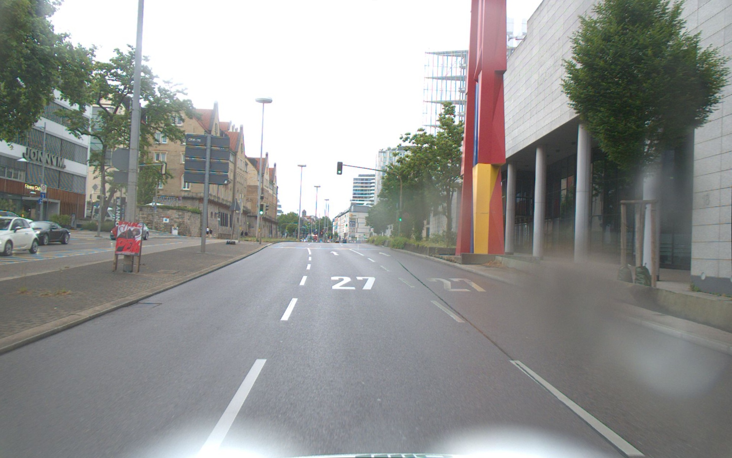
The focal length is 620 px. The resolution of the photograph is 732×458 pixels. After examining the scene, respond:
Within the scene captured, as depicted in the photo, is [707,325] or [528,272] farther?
[528,272]

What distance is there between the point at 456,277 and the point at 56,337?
13611mm

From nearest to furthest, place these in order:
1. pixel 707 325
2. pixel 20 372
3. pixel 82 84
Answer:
pixel 20 372 → pixel 707 325 → pixel 82 84

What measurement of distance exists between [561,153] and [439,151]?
846cm

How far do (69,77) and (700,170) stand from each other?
2841 centimetres

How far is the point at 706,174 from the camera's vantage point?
19169mm

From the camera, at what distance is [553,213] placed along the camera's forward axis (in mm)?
45716

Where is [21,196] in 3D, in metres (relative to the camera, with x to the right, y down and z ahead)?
(-33.52, -2.63, 58.92)

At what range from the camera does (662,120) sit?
15.5m

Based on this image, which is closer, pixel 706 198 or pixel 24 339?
pixel 24 339

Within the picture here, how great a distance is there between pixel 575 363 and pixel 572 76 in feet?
31.9

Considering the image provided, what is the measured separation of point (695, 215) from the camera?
64.3ft

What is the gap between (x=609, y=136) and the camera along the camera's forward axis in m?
14.5

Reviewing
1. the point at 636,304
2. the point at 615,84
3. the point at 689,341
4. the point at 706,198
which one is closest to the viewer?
the point at 689,341

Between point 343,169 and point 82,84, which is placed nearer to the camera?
point 82,84

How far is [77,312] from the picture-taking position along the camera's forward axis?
9967 millimetres

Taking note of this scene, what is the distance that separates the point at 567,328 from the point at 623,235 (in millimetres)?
5746

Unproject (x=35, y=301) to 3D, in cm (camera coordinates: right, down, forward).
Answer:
(-582, 125, 1064)

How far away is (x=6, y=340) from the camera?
24.8 feet

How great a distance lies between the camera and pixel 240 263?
24567mm

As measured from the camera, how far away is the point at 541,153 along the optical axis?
39.0m

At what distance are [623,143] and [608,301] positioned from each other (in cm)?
386

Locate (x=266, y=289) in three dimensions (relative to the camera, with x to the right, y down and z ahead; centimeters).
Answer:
(-256, 148, 1488)
